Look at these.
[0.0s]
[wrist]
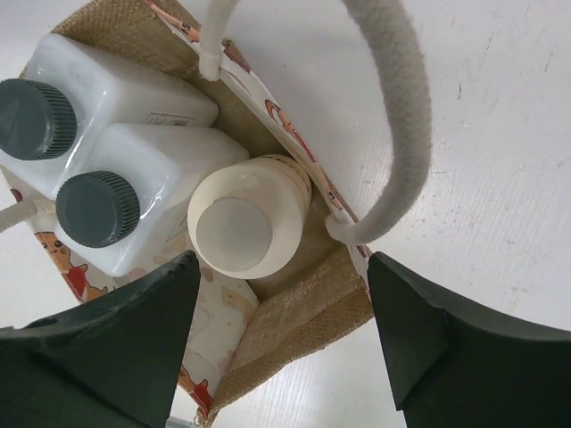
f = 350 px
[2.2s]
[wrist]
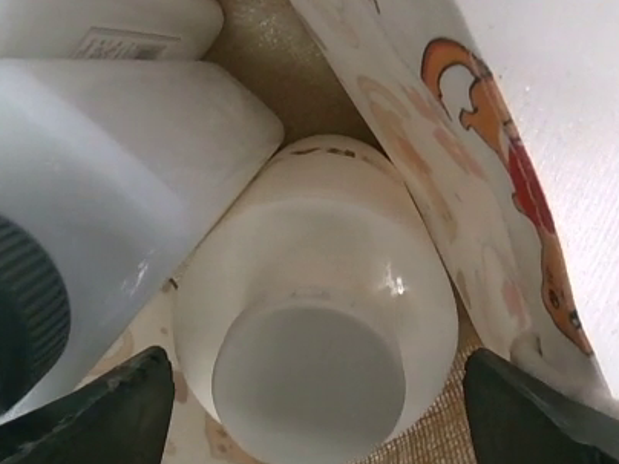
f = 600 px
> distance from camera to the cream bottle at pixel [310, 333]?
It's roughly 0.114 meters from the lens.
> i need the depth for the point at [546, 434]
The depth is 0.093 meters.
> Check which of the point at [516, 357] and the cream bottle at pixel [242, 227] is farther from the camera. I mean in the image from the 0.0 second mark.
The cream bottle at pixel [242, 227] is deeper.
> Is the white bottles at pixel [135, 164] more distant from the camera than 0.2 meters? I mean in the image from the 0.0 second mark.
No.
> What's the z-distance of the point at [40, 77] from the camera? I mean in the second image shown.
It's about 0.103 meters away.
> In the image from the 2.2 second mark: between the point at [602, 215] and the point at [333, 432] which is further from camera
The point at [602, 215] is the more distant one.
